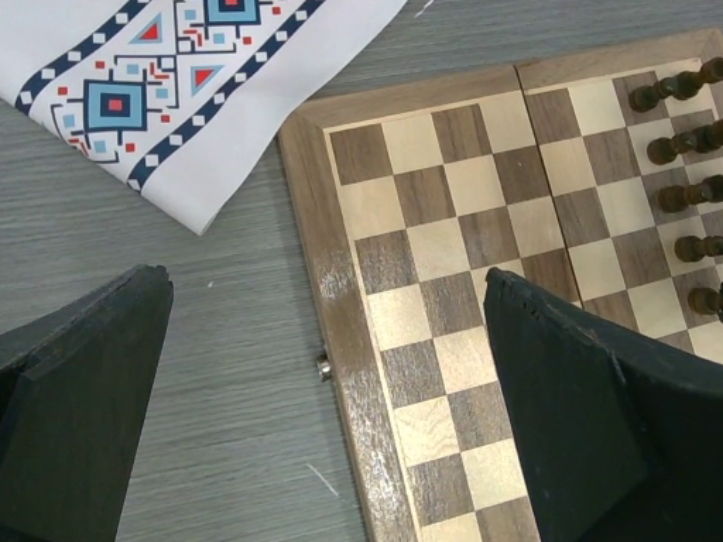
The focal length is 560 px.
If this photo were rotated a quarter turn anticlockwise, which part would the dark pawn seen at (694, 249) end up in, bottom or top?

top

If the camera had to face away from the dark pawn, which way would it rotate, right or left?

left

